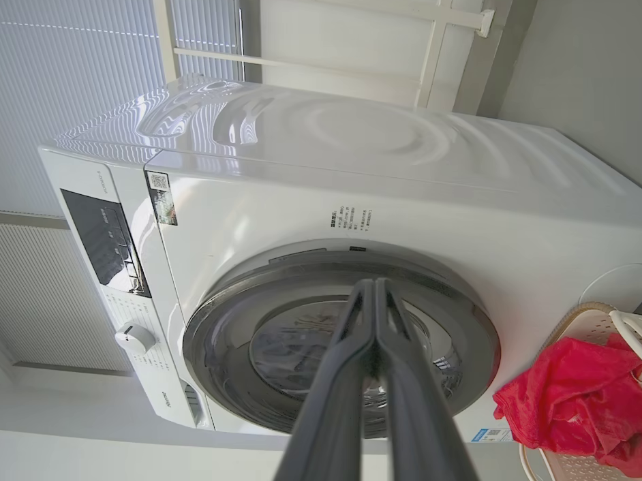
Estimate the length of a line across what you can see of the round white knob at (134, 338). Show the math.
Actual span ≈ 5.2 cm
Opposite edges: (121, 326), (147, 351)
Apparent span = √((147 - 121)² + (351 - 326)²) = 36 px
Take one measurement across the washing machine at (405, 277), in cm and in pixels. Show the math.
Actual span ≈ 78.7 cm
Opposite edges: (76, 237), (636, 305)
Apparent span = √((636 - 76)² + (305 - 237)²) = 564 px
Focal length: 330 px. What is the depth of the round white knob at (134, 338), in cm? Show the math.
Distance from the camera = focal length · actual span / apparent span = 330 · 5.2 / 36 = 47.7 cm
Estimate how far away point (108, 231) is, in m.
0.411
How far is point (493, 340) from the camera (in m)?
0.476
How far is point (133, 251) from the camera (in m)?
0.428
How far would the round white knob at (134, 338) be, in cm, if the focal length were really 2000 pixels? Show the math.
Distance from the camera = focal length · actual span / apparent span = 2000 · 5.2 / 36 = 288.9 cm
